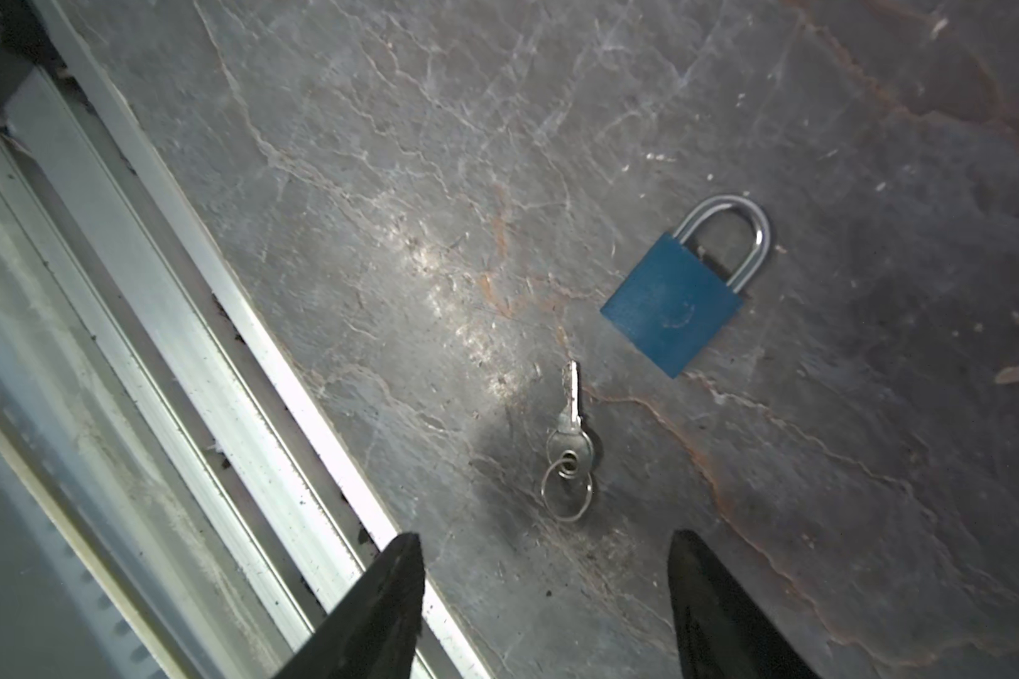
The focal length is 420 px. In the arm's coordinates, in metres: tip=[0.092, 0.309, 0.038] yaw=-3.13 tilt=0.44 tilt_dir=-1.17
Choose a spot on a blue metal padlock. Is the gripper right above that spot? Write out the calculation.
Blue metal padlock: pixel (672, 303)
Going straight down, the gripper lands at: (559, 504)
Gap right in the image: about 0.029 m
Gap up in the image: about 0.054 m
Image right, in the arm's axes = (cos(yaw), sin(yaw)) = (cos(-3.13), sin(-3.13)) = (-1.000, -0.012)
Image up, in the arm's axes = (-sin(yaw), cos(yaw)) = (0.012, -1.000)
Move = gap right * image right + gap up * image up = 0.029 * (-1.000, -0.012) + 0.054 * (0.012, -1.000) = (-0.028, -0.054) m
Goal = tip + move = (0.092, 0.309) + (-0.028, -0.054) = (0.064, 0.255) m
Length of the move = sqrt((-0.028)^2 + (-0.054)^2) = 0.061 m
Lined up (within 0.02 m)? 0.061 >= 0.02, so no
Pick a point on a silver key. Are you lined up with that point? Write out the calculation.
Silver key: pixel (572, 447)
Going straight down, the gripper lands at: (559, 504)
Gap right in the image: about 0.003 m
Gap up in the image: about 0.016 m
Image right, in the arm's axes = (cos(yaw), sin(yaw)) = (cos(-3.13), sin(-3.13)) = (-1.000, -0.012)
Image up, in the arm's axes = (-sin(yaw), cos(yaw)) = (0.012, -1.000)
Move = gap right * image right + gap up * image up = 0.003 * (-1.000, -0.012) + 0.016 * (0.012, -1.000) = (-0.003, -0.016) m
Goal = tip + move = (0.092, 0.309) + (-0.003, -0.016) = (0.089, 0.293) m
Length of the move = sqrt((-0.003)^2 + (-0.016)^2) = 0.016 m
Lined up (within 0.02 m)? 0.016 < 0.02, so yes
